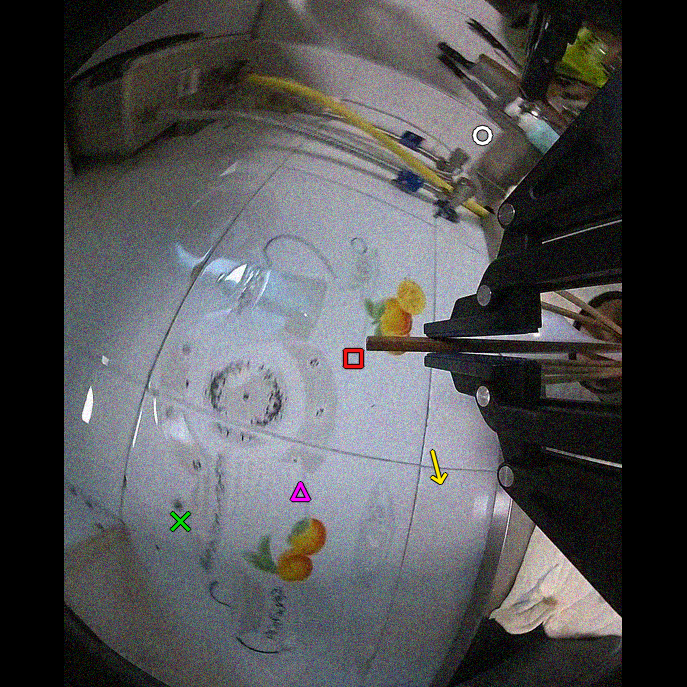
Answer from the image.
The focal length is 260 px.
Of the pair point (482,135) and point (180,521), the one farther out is point (482,135).
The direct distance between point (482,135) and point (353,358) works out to 61.5 cm.
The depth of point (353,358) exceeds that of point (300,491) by 5.9 cm.
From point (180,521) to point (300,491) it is 10.5 cm.
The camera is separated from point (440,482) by 22.3 cm.
